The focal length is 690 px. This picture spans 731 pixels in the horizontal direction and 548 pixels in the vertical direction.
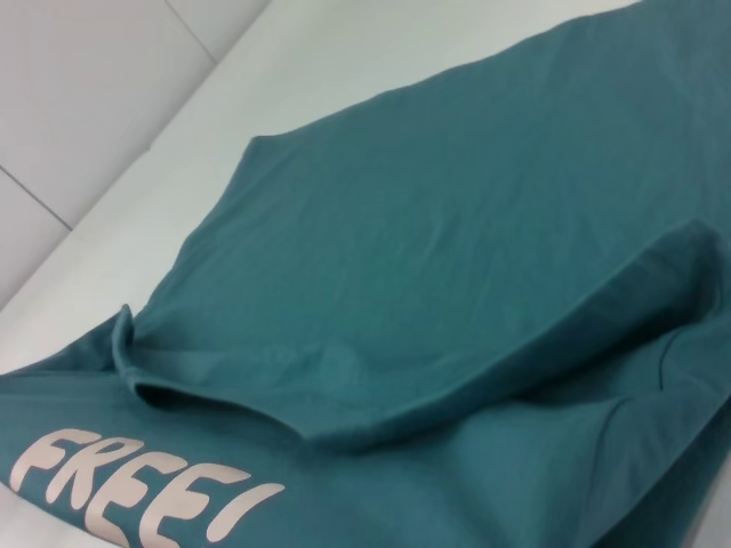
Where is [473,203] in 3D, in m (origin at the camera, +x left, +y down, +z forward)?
(-0.065, -0.047, 0.441)

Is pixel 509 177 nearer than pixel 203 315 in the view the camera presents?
Yes

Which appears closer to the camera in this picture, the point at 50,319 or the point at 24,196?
the point at 50,319

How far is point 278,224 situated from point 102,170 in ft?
1.867

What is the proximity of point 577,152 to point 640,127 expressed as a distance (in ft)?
0.121

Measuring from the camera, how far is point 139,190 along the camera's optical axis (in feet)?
3.021

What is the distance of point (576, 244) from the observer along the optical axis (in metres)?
0.369

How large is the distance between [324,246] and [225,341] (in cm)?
9.9

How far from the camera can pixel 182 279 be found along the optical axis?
0.606 meters

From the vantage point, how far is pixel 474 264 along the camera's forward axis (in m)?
0.403

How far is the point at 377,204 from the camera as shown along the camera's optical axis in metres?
0.505

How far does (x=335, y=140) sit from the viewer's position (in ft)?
2.050

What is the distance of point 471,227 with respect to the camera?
1.399 feet

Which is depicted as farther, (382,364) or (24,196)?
(24,196)

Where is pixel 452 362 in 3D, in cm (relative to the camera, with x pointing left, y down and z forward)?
(-4.2, 4.4, 35.8)

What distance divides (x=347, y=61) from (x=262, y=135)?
0.128m

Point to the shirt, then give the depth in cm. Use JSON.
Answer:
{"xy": [457, 228], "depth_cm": 43.2}

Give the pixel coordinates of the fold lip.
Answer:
(377,411)

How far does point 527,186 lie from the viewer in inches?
16.71
